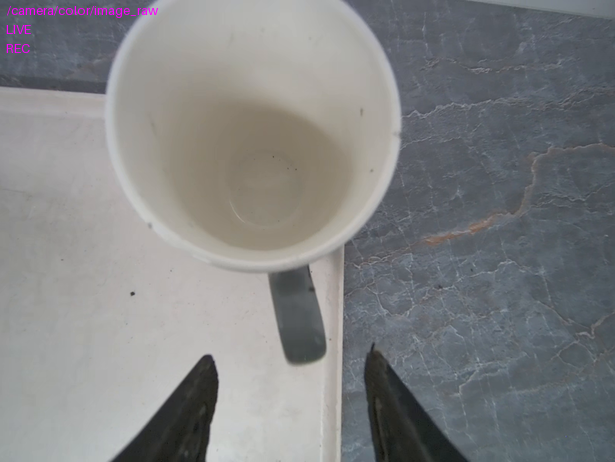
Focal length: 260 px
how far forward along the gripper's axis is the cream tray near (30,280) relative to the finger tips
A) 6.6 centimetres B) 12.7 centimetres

A)

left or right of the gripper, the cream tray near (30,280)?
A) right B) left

B)

